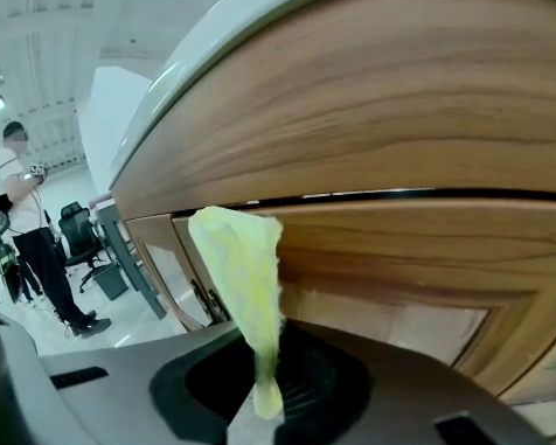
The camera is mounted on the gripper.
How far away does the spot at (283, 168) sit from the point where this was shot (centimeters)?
7.0cm.
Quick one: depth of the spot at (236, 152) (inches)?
3.1in.
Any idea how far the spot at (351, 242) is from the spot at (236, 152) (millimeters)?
64mm.
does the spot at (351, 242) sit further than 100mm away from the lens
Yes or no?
No.
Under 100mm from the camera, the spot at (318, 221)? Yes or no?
Yes.
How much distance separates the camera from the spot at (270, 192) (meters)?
0.078m.
